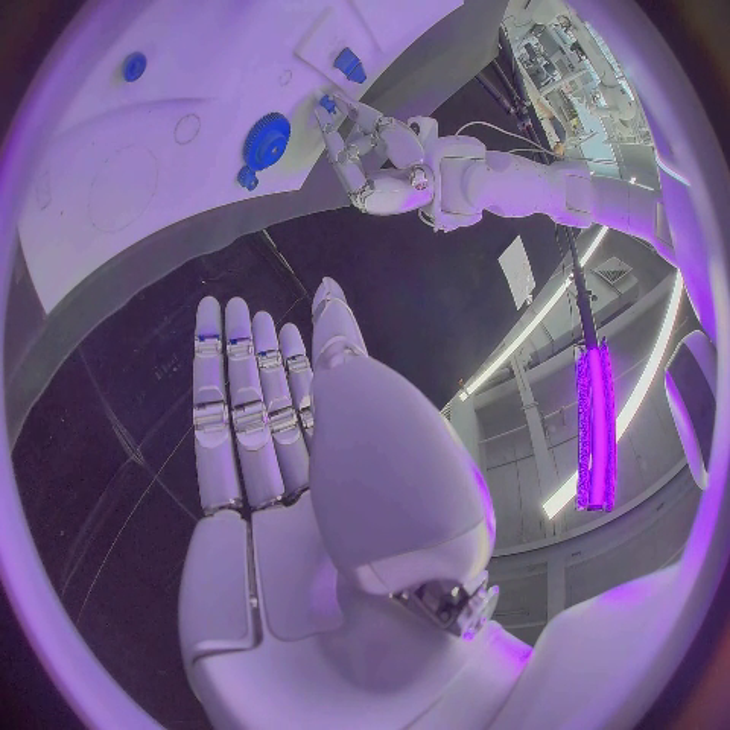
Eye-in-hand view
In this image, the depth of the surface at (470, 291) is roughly 97 cm.
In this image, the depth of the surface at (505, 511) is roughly 185 cm.
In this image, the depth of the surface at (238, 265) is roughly 77 cm.
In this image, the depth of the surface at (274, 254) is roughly 90 cm.
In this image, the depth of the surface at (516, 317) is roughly 101 cm.
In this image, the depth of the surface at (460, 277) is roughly 96 cm.
